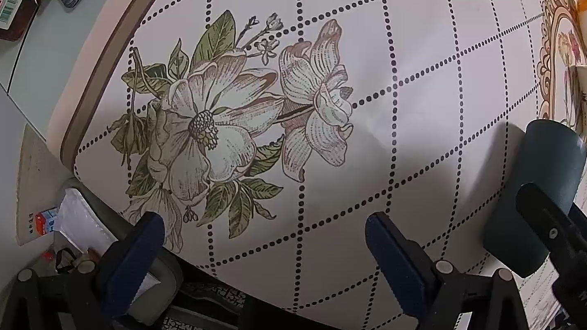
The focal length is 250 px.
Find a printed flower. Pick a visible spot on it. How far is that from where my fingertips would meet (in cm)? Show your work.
Where the fingertips would meet: at (262, 205), depth ≈ 13.1 cm
Printed flower: at (313, 75), depth ≈ 13.8 cm
Ahead = object depth - fingertip depth = 13.8 - 13.1 = 0.7 cm
Right of the fingertips ≈ 2.9 cm
Down from the fingertips ≈ -7.1 cm
Straight-line distance = √(ahead² + right² + down²) = √(0.7² + 2.9² + (-7.1)²) = 7.7 cm
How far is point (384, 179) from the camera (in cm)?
13.9
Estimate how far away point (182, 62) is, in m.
0.145
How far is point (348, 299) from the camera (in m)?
0.146
